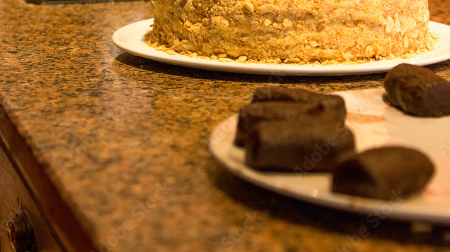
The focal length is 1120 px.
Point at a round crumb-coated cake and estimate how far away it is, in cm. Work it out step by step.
Location: (291, 3)
Opposite edges: (153, 3), (427, 1)
Size in the image = √((427 - 153)² + (3 - 1)²) = 274 px
Real size ≈ 24.0 cm
Distance from the camera = focal length × real size / size in the image = 1120 × 24.0 / 274 = 98.1 cm
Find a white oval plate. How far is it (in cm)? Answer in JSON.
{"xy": [440, 52], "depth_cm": 100.3}
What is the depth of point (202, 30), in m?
0.987
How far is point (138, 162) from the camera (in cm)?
79.4
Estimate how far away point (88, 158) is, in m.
0.799
